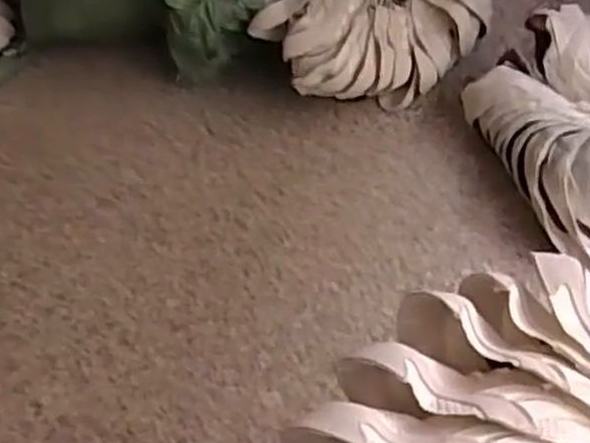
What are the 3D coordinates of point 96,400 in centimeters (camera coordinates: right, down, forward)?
(-23.7, 21.5, 99.1)

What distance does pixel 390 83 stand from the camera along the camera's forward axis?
1.248 m

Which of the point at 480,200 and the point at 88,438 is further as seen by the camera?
the point at 480,200

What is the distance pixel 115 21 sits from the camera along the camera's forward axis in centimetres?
140.4

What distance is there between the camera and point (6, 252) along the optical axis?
1.177m

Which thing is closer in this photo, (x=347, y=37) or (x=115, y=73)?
(x=347, y=37)

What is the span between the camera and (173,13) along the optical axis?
1.288 meters

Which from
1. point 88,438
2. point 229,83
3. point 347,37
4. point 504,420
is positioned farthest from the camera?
point 229,83

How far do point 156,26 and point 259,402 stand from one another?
72.6 centimetres

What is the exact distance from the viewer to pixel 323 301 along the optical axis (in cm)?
107.8

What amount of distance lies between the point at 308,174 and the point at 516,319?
2.378ft

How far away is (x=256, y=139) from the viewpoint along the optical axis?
1.314 m

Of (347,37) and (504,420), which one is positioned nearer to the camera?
(504,420)

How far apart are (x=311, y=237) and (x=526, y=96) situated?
37.3 centimetres

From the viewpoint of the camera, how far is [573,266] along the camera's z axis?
57.6 centimetres

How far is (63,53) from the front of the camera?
146.8cm

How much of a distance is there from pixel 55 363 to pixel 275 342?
0.900 feet

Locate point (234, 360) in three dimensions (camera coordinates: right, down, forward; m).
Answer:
(-0.075, 0.175, 1.022)

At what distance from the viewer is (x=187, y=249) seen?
1.156m

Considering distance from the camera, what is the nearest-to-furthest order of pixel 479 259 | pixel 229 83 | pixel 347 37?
pixel 479 259
pixel 347 37
pixel 229 83

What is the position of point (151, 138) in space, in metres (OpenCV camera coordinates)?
(-0.233, -0.136, 1.329)

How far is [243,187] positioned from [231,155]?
78mm

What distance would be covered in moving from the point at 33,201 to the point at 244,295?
383mm
